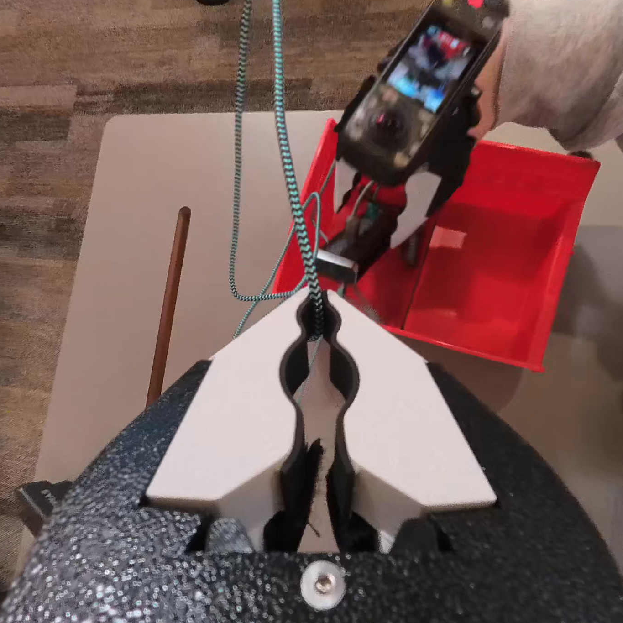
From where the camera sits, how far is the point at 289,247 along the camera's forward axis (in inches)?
15.99

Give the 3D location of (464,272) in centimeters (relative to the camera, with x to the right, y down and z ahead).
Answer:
(19.2, -4.8, 46.0)

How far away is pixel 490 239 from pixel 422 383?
17.12 inches

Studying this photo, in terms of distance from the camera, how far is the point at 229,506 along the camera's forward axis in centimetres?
6.2

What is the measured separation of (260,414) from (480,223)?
1.530 ft

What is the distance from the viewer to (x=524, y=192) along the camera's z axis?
42.1 cm

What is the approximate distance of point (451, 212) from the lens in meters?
0.476

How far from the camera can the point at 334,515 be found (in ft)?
1.438

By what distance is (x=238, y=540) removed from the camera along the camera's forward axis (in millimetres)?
56

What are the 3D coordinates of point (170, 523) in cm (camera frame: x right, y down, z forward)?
(-2.3, 3.5, 5.9)

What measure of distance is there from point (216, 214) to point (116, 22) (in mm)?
1653

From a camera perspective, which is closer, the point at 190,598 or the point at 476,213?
the point at 190,598

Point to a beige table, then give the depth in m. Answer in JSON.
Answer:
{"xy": [175, 175], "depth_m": 0.575}

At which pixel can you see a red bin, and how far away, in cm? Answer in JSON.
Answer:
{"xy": [497, 252], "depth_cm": 45.5}

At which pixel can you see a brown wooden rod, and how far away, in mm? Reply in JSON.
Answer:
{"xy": [169, 299], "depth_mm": 536}

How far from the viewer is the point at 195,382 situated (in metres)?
0.088

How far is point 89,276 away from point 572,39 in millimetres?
618

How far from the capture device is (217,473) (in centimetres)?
6.7

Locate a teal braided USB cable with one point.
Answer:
(255, 48)

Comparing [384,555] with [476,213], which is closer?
[384,555]
